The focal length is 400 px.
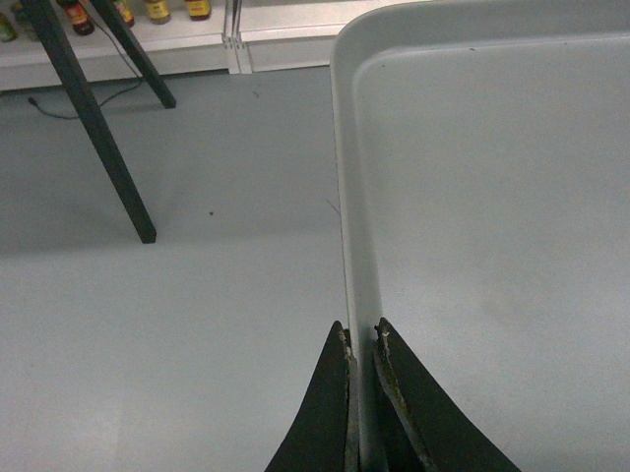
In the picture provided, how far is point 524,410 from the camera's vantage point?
95mm

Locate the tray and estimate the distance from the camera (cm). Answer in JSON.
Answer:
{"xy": [492, 247], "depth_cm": 11.8}

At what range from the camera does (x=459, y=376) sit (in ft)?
0.331

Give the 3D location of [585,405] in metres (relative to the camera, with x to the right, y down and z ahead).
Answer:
(0.063, 0.039, 0.094)

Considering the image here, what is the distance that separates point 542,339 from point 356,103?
10.7 centimetres

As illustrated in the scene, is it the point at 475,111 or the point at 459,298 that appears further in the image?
the point at 475,111

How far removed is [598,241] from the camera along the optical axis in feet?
0.378

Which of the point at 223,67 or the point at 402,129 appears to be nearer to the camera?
the point at 402,129

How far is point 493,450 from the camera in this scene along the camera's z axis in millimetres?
62

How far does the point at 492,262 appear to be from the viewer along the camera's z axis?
116 mm

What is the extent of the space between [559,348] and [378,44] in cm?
13.4

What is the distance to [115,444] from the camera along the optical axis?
2.859ft

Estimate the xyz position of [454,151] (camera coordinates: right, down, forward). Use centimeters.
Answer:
(4.7, -3.2, 14.0)

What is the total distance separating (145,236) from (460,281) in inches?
44.79

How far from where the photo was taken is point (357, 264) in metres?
0.114

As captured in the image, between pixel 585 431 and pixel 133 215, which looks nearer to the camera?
pixel 585 431

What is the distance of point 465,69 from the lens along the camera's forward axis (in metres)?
0.163

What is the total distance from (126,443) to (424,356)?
38.74 inches
